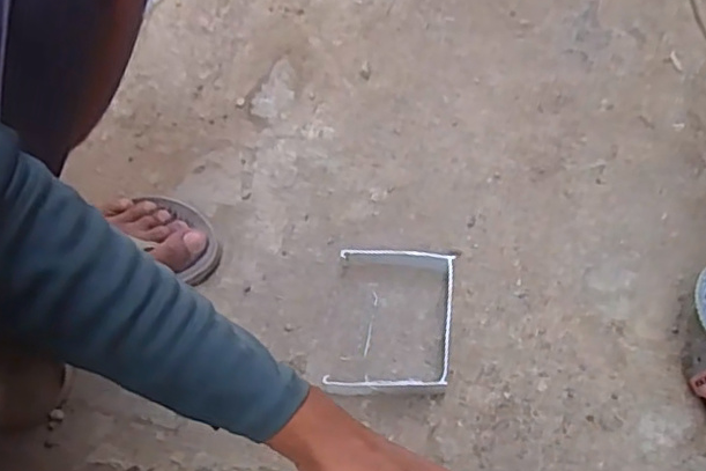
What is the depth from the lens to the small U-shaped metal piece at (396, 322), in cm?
63.7
